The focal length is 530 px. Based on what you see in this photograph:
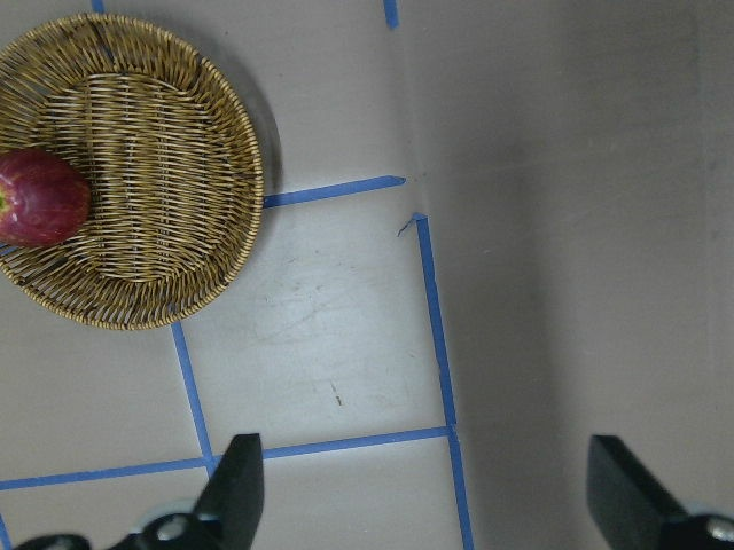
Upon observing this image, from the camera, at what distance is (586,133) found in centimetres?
43.8

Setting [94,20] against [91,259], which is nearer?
[94,20]

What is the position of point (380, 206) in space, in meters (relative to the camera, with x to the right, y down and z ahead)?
(0.007, -0.058, 0.457)

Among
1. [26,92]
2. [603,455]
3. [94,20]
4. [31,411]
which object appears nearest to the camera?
[603,455]

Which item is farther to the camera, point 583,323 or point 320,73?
point 583,323

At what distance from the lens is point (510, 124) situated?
1.441 ft

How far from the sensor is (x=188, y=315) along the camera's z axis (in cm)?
45.0

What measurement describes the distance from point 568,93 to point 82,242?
434 millimetres

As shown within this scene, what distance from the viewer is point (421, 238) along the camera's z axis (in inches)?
18.12

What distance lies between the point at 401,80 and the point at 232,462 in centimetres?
37.3

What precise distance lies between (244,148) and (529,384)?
1.057 feet

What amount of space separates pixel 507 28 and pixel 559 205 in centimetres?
15.0

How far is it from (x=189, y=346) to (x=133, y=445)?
119mm

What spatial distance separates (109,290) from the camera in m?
0.47

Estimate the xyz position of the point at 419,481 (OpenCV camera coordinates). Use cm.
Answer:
(4.5, 19.8, 50.5)

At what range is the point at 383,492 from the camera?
1.668 ft

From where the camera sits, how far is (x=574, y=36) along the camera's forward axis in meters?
0.42

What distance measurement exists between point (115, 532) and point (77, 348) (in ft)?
0.64

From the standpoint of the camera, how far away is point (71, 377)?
1.638 feet

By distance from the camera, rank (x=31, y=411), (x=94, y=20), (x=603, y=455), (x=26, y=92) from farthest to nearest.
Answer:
(x=31, y=411)
(x=26, y=92)
(x=94, y=20)
(x=603, y=455)

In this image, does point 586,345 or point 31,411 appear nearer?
point 586,345

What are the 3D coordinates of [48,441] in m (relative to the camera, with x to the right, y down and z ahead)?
(-0.314, 0.164, 0.514)

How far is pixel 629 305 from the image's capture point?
0.46 m
